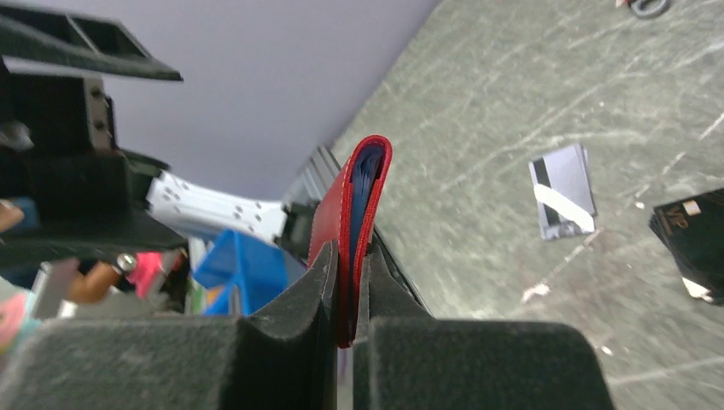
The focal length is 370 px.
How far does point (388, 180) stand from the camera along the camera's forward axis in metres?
0.63

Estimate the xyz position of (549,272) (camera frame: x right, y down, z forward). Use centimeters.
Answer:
(19.6, 7.5, 40.0)

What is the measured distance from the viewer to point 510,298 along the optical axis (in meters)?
0.42

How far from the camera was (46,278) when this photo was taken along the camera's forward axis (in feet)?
2.66

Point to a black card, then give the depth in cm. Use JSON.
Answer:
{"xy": [691, 243], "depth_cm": 31.9}

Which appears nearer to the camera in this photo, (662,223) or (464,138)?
(662,223)

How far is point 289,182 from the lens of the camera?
2.819ft

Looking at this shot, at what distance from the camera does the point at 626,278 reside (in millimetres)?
348

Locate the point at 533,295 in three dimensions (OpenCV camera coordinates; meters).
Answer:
(0.180, 0.101, 0.404)

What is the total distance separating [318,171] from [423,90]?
28.5cm

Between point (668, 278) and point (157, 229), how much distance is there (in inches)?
16.15

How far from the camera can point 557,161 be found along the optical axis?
1.406 ft

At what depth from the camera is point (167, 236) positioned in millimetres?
214

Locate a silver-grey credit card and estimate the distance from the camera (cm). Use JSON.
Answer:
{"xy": [563, 192], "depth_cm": 41.4}

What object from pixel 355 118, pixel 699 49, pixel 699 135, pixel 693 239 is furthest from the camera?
pixel 355 118

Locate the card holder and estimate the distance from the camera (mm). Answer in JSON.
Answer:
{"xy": [363, 184], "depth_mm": 140}

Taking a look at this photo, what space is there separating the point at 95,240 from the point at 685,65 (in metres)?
0.52

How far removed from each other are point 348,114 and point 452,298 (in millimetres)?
471

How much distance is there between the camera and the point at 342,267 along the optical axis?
119mm

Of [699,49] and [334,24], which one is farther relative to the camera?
[334,24]
